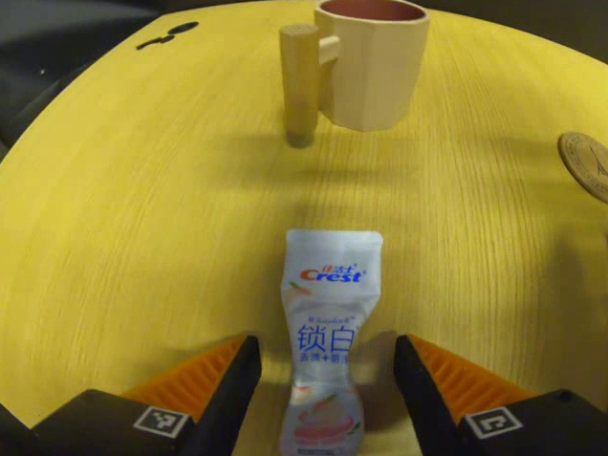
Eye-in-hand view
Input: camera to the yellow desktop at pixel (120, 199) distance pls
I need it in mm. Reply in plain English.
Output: 207 mm.
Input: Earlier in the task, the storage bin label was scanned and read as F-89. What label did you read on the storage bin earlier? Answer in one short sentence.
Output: The storage bin label read F-89.
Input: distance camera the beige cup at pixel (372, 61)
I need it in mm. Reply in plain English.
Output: Close to 157 mm.
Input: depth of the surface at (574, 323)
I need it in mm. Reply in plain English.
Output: That's 128 mm.
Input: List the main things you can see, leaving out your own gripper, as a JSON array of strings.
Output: ["toothpaste tube", "mug", "round disc", "small dark object", "yellow table"]
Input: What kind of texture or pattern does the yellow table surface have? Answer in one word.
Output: Woodgrain
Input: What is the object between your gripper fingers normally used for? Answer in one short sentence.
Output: It is a tube of toothpaste, normally used for brushing teeth.
